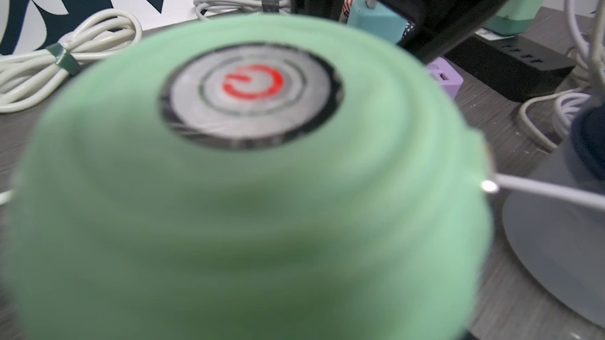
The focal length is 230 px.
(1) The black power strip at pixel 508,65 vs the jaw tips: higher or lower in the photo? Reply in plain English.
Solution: In the photo, the black power strip at pixel 508,65 appears higher than the jaw tips.
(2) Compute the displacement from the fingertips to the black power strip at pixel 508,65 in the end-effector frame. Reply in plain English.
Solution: 223 mm right, 70 mm up and 180 mm forward from the fingertips.
